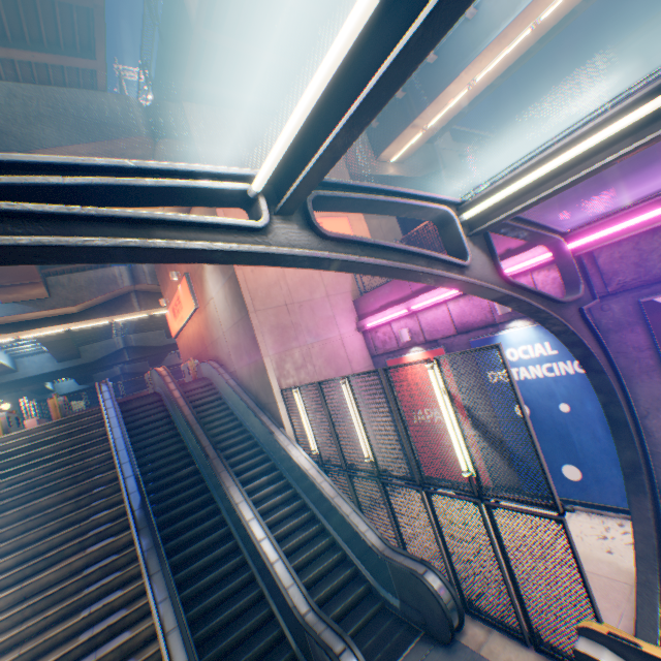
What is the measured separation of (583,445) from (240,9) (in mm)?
14688

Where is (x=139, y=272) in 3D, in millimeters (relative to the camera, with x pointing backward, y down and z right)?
(-22531, -3978, -12991)

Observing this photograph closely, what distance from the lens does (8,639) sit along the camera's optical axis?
19.4 ft

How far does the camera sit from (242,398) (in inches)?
460

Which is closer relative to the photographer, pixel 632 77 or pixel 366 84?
pixel 366 84

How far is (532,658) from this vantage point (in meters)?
5.12

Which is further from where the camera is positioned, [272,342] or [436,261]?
[272,342]

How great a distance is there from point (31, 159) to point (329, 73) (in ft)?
6.03

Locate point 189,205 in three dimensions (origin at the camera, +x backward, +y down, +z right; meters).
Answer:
(-2.69, -1.02, -1.15)

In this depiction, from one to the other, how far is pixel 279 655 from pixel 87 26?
1545 centimetres

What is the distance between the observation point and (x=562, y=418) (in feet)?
25.5

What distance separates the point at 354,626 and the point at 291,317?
8.21 metres

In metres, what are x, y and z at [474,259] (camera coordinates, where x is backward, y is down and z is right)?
(-4.48, -0.96, 1.95)

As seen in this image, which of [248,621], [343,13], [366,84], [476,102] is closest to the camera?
[366,84]

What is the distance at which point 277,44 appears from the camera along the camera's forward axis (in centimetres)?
1081

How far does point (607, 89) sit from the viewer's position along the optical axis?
20859 mm

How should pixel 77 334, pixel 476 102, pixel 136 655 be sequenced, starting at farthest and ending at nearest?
pixel 77 334, pixel 476 102, pixel 136 655

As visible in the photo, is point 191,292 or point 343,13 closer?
point 343,13

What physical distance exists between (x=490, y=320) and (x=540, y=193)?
5.42m

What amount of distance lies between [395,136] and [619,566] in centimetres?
1636

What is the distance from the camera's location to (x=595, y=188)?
6.50 metres

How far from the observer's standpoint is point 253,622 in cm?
659

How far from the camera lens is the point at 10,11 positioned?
7.93 meters
